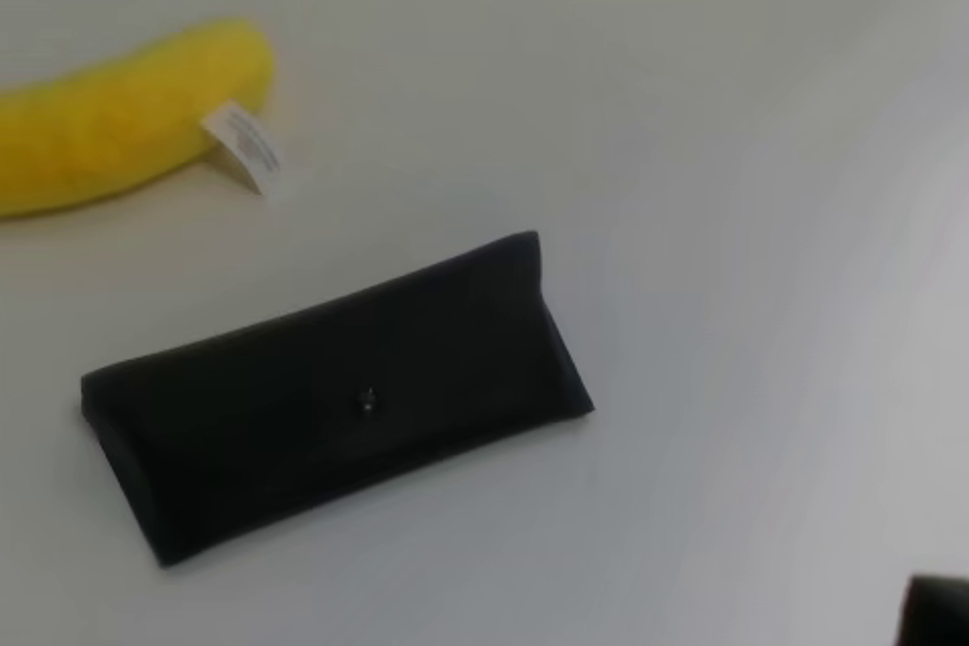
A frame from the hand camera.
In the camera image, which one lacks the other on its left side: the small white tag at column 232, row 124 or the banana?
the banana

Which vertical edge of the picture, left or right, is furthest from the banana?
right

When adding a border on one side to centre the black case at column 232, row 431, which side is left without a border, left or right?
right

